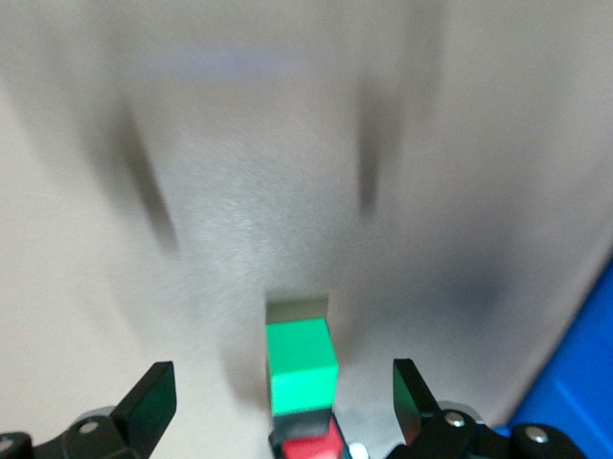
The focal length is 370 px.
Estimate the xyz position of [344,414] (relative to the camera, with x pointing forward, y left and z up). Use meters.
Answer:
(0.292, -0.028, -0.146)

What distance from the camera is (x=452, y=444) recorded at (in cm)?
9.3

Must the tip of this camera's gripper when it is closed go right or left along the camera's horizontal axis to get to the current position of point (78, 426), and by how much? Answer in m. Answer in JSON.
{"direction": "left", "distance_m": 0.053}

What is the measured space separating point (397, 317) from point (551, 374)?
0.175 metres

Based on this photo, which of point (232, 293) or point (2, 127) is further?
point (232, 293)

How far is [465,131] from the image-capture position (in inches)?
6.66

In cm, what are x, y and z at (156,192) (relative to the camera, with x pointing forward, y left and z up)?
(15.7, 6.5, 1.6)

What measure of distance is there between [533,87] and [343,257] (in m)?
0.118

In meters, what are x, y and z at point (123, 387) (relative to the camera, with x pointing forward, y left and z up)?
(0.224, 0.113, -0.096)

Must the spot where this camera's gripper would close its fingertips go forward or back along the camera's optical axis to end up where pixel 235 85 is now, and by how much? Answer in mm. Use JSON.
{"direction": "back", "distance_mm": 24}

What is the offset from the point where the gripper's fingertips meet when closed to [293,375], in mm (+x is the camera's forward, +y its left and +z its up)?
(28, -3, -15)

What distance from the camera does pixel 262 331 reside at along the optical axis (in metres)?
0.219

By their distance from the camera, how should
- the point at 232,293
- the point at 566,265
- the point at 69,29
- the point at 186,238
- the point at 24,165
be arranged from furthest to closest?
the point at 566,265, the point at 232,293, the point at 186,238, the point at 24,165, the point at 69,29

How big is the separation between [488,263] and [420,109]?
0.114 meters

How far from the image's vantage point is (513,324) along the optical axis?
10.51 inches

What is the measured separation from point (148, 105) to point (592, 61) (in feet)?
0.617

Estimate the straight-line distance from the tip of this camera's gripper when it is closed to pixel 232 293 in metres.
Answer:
0.052

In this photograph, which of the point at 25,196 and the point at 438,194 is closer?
the point at 25,196

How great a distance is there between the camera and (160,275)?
0.182 meters

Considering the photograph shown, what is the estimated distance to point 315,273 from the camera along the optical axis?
0.201 m

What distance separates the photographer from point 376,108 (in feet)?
0.509

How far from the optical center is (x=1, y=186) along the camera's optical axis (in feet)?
0.471

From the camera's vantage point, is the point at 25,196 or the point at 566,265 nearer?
the point at 25,196

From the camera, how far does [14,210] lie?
0.492 feet

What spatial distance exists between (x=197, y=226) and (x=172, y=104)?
0.055 meters

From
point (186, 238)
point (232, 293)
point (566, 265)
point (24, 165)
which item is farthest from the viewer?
point (566, 265)

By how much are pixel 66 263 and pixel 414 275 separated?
7.08 inches
